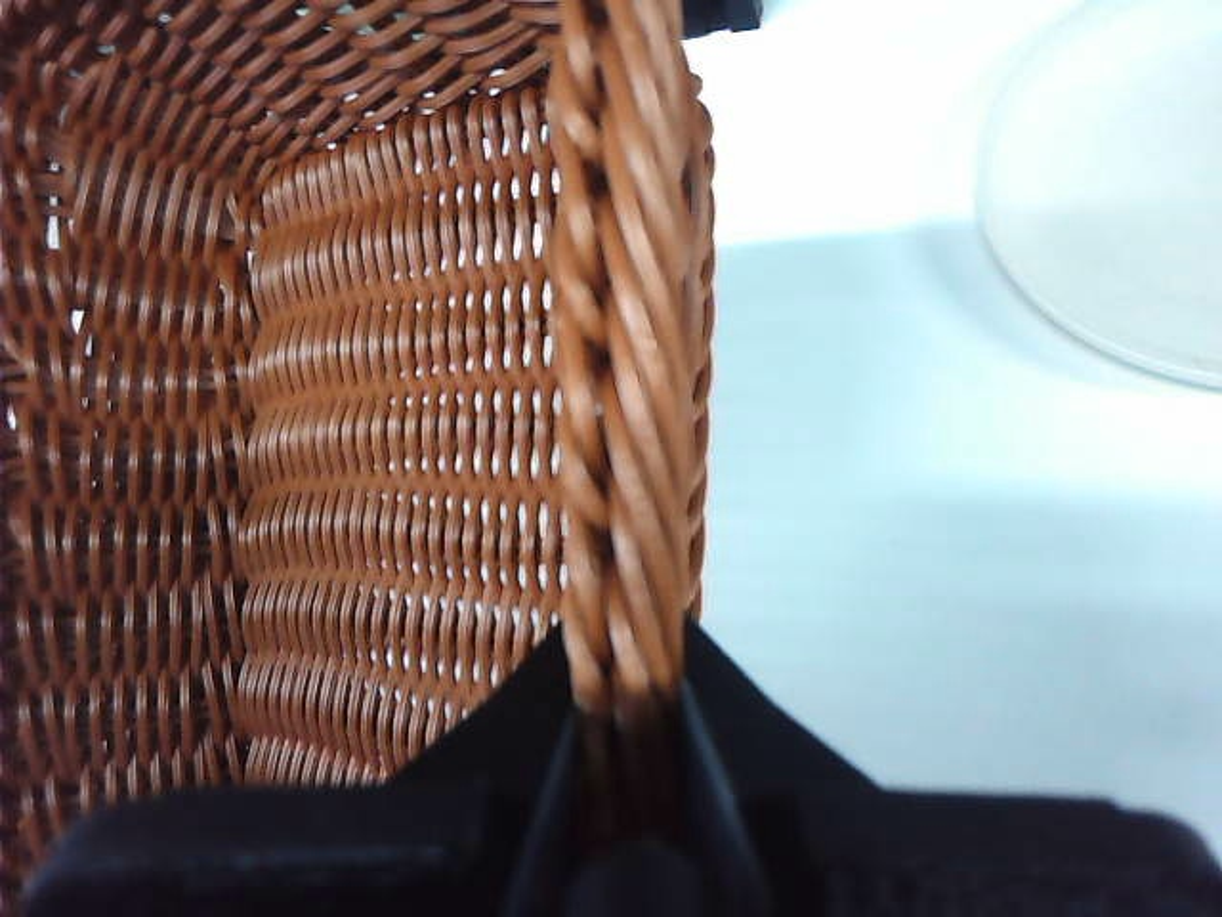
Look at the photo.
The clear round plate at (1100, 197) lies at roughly 34.7 centimetres from the camera.
